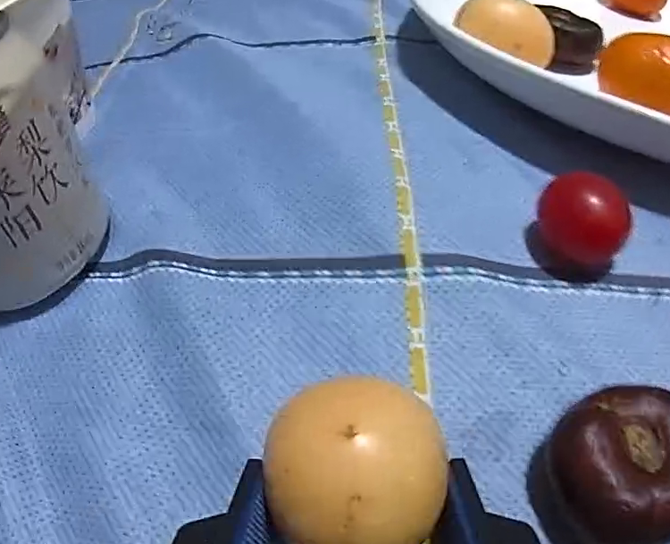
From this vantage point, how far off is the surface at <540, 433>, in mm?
128 mm.
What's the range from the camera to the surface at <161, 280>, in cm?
17.2 cm.
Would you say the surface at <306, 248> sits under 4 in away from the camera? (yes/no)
No.
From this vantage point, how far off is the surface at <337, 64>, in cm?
25.6 cm.
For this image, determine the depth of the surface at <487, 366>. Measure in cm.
14.2 cm.
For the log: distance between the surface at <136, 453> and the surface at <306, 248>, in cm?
8.2 cm.
